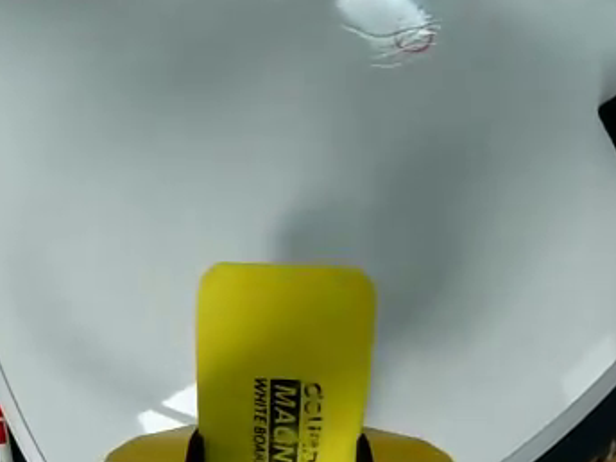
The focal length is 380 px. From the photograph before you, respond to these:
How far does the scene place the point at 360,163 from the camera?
7.90 inches

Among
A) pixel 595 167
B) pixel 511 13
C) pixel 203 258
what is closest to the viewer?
pixel 203 258

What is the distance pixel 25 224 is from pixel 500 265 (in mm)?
286

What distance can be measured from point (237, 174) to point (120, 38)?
0.139 metres

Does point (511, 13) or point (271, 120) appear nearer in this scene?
point (271, 120)

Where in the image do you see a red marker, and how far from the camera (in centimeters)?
(4, 459), 15.5 centimeters

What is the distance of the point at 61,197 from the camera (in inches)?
7.55

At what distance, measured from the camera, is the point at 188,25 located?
216 mm

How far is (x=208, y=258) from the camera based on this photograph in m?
0.189

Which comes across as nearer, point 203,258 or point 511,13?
point 203,258

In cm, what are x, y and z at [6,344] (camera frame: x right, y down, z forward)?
(-19.0, 6.7, 17.4)

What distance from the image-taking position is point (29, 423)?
16.5 centimetres

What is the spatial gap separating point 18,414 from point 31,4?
337mm

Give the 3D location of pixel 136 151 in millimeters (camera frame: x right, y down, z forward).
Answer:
(-97, -48, 198)

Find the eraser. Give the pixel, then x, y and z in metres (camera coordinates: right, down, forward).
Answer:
[287,405], at (-0.005, 0.044, 0.089)

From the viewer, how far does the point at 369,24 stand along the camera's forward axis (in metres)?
0.219

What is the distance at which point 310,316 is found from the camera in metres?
0.094

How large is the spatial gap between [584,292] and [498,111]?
0.127 m

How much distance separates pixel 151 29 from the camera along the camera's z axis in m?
0.215
